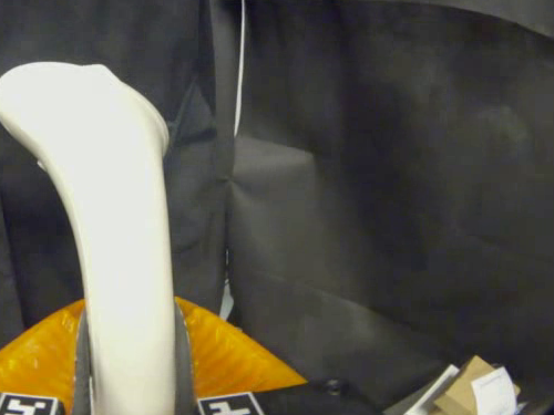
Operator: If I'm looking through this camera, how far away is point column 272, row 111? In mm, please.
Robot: 891 mm
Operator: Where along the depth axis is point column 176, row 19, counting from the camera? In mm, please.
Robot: 202 mm
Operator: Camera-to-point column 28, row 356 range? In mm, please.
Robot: 78 mm
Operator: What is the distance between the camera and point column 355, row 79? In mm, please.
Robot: 707 mm
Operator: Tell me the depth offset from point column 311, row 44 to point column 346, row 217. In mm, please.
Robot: 151 mm
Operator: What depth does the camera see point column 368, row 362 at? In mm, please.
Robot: 963 mm
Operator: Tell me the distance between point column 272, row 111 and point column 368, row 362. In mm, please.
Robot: 877 mm
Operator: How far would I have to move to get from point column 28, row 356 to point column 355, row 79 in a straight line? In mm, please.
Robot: 762 mm
